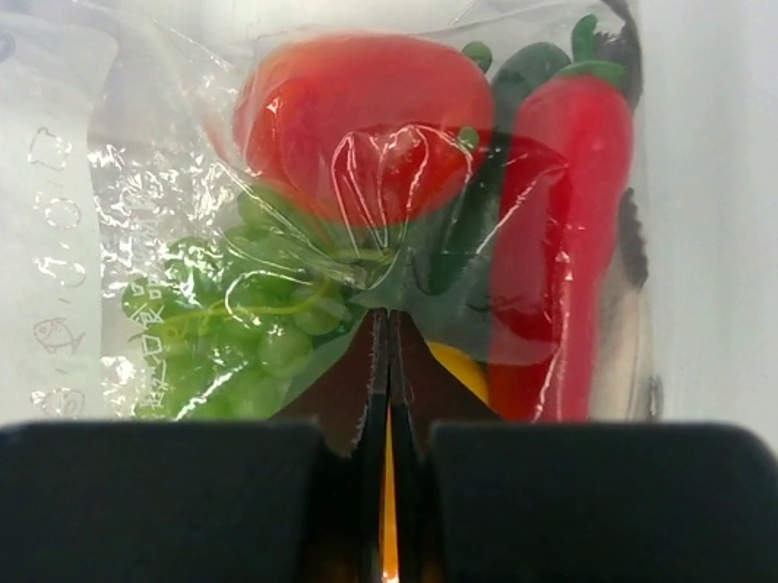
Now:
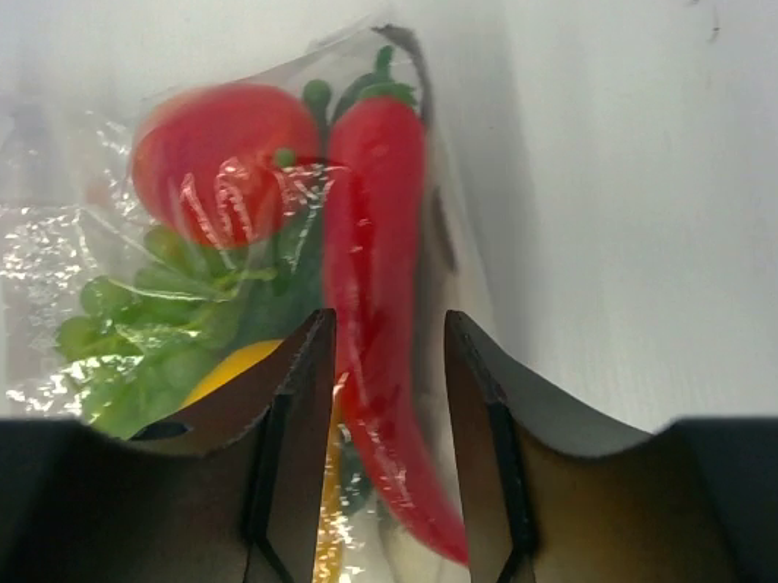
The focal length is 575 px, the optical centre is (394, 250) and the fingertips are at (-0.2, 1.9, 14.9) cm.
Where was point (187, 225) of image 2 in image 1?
[337, 199]
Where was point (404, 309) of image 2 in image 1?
[595, 328]
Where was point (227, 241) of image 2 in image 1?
[386, 222]
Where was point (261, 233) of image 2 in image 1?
[425, 220]
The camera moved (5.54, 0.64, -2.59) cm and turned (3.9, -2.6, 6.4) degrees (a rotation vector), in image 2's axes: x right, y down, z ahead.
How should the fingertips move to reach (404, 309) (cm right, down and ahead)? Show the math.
Same point in image 1: (595, 328)
Lens distortion: small
Corrected for the turn = (595, 328) rotated by (-3.9, 2.6, -6.4) degrees = (637, 345)
Disparity in x = 637 − 404 = 233 px
Pixels from centre = 637 − 394 = 243 px
Depth = (focal length × move right − pixels from centre × move ahead) / disparity = (575 × 5.54 − 243 × (-2.59)) / 233 = (3185.5 − (-629.37)) / 233 = 3814.87 / 233 = 16.4 cm
Right of the camera = (x − centre x) × depth / focal length = (404 − 394) × 16.4 / 575 = 0.3 cm
Down from the camera = (y − centre y) × depth / focal length = (309 − 250) × 16.4 / 575 = 1.7 cm
Offset = (right, down, depth) − fingertips = (0.3, 1.7, 16.4) − (-0.2, 1.9, 14.9) = (0.5, -0.2, 1.5) cm
Is that point where the fingertips would close? maybe
